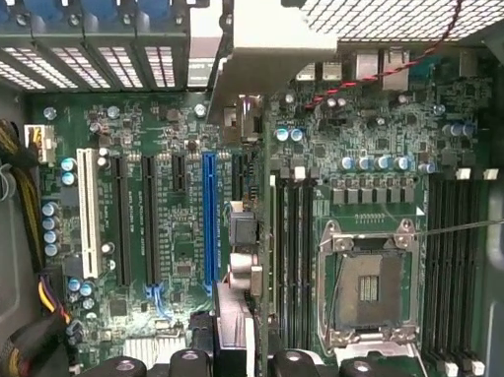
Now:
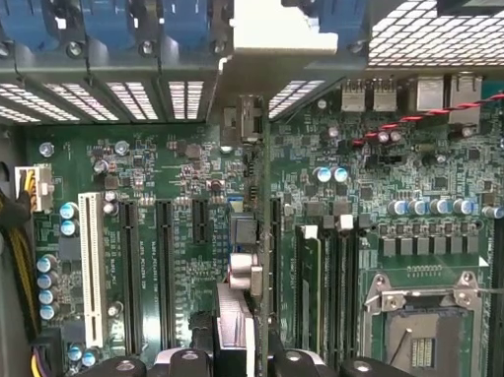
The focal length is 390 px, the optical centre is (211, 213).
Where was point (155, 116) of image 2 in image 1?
[140, 84]
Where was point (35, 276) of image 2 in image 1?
[40, 219]
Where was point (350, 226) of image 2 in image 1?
[303, 177]
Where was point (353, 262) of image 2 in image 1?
[308, 209]
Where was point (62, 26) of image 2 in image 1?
[65, 3]
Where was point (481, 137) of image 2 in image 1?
[417, 105]
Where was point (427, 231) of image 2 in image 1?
[372, 185]
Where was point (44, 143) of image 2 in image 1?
[48, 108]
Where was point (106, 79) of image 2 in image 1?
[97, 44]
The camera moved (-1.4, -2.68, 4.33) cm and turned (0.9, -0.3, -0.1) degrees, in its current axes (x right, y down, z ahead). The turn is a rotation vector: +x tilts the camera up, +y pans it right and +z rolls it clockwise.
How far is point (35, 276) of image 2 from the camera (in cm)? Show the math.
Match in image 1: (40, 219)
Lens distortion: small
With the camera's turn undone = (40, 219) rotated by (-0.9, 0.3, 0.1) degrees = (42, 225)
Shift in y = 225 - 276 = -51 px
Pixels from centre = 225 - 213 = 12 px
Depth = (focal length * move down - pixels from centre * move ahead) / shift = (390 * (-2.68) - 12 * 4.33) / (-51) = (-1045.2 - 51.96) / (-51) = -1097.16 / (-51) = 21.5 cm
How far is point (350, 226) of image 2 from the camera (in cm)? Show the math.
Match in image 1: (303, 177)
Lens distortion: small
With the camera's turn undone = (303, 177) rotated by (-0.9, 0.3, 0.1) degrees = (305, 183)
Shift in x = 305 - 350 = -45 px
Pixels from centre = 305 - 211 = 94 px
Depth = (focal length * move right - pixels from centre * move ahead) / shift = (390 * (-1.4) - 94 * 4.33) / (-45) = (-546 - 407.02) / (-45) = -953.02 / (-45) = 21.2 cm
